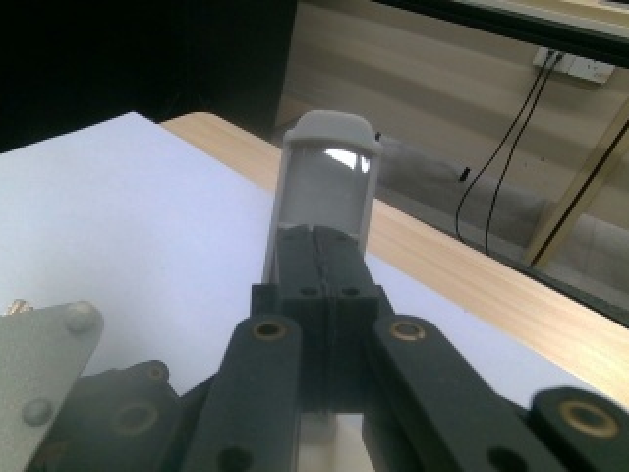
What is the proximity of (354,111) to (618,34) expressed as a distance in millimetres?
834

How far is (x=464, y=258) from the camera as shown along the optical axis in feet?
1.29

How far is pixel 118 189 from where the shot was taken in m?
0.36

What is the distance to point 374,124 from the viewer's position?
4.966 ft

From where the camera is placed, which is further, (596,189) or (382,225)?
(596,189)

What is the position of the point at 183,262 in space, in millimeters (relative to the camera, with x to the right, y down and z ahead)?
(-95, 19, 303)

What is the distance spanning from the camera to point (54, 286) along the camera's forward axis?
0.873 feet

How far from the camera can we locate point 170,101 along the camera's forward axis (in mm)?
1043

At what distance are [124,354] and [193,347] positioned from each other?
40 mm

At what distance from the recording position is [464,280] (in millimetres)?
371

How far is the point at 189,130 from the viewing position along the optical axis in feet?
1.62

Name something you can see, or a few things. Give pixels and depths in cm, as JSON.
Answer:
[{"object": "counter", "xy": [54, 225], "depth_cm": 30.9}]

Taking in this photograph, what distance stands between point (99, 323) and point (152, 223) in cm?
27.9

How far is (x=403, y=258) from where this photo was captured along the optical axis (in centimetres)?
38.1

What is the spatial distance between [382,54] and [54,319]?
4.782 ft

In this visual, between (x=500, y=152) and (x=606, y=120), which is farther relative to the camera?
(x=500, y=152)

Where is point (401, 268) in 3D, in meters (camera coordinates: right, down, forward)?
(0.073, 0.027, 0.370)

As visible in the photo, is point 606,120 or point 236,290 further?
point 606,120
